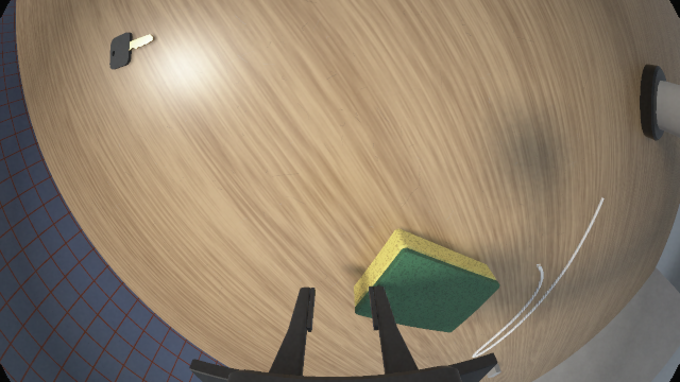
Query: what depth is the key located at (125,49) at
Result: Maybe 3.5 in.
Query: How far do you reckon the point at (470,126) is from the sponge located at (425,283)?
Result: Around 3.8 in.
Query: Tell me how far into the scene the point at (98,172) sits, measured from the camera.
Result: Maybe 5.1 in.
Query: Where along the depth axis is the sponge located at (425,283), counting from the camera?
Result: Roughly 5.1 in from the viewpoint.
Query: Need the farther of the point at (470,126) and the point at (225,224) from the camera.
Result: It would be the point at (225,224).
